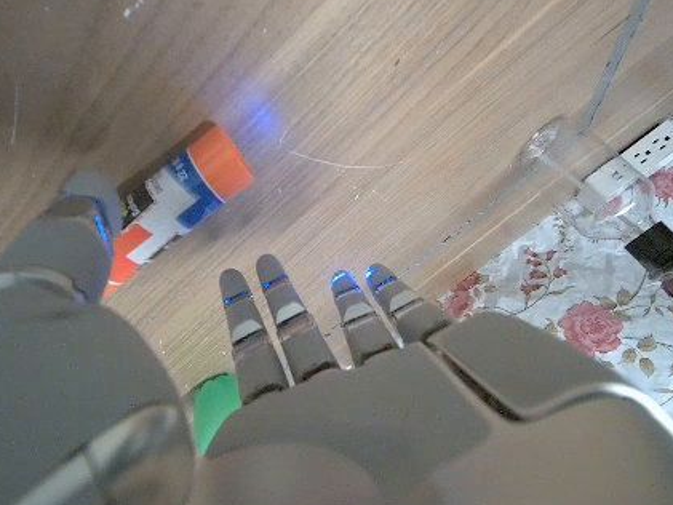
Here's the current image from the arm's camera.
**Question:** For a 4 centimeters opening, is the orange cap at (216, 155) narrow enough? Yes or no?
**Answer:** Yes.

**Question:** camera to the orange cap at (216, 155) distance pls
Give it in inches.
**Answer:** I'd say 5.9 inches.

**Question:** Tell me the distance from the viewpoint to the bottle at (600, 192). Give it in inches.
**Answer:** 12.4 inches or so.

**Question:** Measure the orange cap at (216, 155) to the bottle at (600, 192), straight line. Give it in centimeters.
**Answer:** Estimated: 33.8 centimeters.

